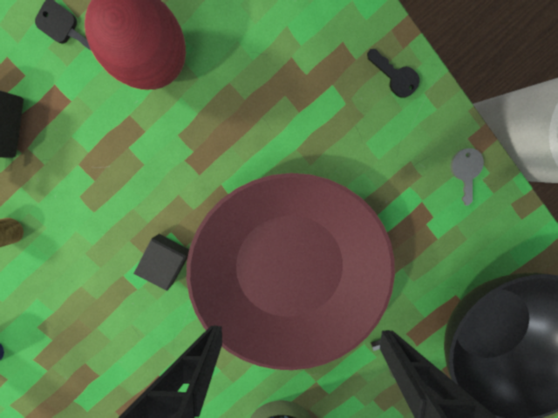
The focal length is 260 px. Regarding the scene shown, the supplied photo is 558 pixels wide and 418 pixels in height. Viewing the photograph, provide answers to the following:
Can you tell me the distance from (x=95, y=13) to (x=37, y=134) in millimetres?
118

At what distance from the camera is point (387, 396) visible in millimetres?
252

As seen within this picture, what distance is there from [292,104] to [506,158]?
18.2 cm

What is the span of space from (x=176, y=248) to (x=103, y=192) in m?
0.076

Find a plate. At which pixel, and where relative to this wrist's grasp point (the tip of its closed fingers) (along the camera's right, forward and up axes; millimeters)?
(290, 271), offset (1, 112, 1)

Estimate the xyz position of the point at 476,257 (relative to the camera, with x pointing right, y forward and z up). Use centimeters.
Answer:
(17.3, 23.0, -4.2)

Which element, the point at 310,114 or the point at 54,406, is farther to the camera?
the point at 54,406

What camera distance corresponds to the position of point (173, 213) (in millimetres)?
217

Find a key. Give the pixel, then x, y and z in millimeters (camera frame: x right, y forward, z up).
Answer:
(466, 170), at (154, 214, 32)

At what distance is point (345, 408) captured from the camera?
25.3 centimetres

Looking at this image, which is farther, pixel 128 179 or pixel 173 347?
pixel 173 347

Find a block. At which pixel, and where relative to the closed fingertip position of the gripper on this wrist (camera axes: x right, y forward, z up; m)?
[161,261], offset (-0.102, 0.095, 0.013)

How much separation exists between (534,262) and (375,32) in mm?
239

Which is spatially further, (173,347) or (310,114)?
(173,347)

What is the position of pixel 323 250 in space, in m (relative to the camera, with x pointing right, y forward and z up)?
(0.037, 0.221, -0.035)

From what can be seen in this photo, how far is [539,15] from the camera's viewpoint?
103.4 centimetres

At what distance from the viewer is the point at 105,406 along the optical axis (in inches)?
9.67

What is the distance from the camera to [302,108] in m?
0.206

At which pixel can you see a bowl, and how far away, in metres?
(507,345), 0.241 metres

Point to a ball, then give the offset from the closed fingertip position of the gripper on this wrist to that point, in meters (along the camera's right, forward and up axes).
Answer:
(136,41), offset (-0.089, 0.035, 0.149)

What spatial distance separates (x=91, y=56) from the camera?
0.196 meters

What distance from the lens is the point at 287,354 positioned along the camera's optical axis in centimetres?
22.0
